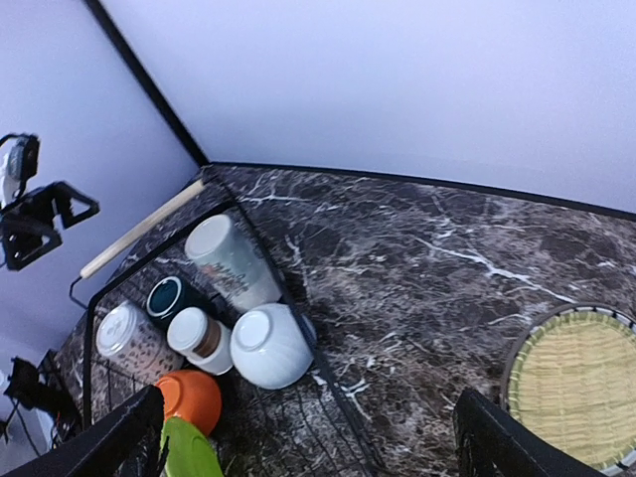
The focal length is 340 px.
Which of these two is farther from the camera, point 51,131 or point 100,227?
point 100,227

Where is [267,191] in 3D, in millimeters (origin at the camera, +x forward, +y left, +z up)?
(743, 91, 105)

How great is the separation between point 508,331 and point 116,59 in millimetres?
1030

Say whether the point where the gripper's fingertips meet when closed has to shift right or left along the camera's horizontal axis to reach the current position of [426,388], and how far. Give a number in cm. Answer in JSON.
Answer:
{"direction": "right", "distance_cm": 13.9}

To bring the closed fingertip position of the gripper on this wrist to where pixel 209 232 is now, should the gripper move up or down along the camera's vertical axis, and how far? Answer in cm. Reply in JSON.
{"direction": "up", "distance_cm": 6.1}

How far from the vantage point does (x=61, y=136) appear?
0.657m

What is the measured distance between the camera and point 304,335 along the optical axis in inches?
16.02

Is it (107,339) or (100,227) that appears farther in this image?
(100,227)

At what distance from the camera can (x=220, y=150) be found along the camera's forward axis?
927 millimetres

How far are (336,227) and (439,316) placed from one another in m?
0.248

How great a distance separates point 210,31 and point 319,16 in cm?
25.6

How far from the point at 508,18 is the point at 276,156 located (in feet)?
1.965

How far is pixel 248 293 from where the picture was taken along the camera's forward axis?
1.514ft

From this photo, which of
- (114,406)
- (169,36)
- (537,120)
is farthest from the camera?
(169,36)

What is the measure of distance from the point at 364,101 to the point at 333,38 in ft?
0.403

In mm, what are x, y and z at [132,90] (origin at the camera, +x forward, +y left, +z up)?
(784, 481, 404)

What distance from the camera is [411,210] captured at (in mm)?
547

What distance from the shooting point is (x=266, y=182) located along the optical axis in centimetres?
76.8

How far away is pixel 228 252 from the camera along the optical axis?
41.9cm

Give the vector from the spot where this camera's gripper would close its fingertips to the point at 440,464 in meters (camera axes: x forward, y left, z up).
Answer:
(0.202, -0.143, -0.193)

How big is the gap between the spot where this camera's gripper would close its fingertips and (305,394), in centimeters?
35.5

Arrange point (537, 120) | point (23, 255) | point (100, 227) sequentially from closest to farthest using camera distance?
point (23, 255) < point (537, 120) < point (100, 227)

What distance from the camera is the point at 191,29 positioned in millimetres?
587

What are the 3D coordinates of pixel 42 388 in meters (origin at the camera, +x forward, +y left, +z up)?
(0.515, 0.560, -0.313)

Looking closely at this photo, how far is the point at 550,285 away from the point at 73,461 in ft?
1.595

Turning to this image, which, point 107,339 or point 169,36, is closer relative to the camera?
point 107,339

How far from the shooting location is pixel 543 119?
38.1cm
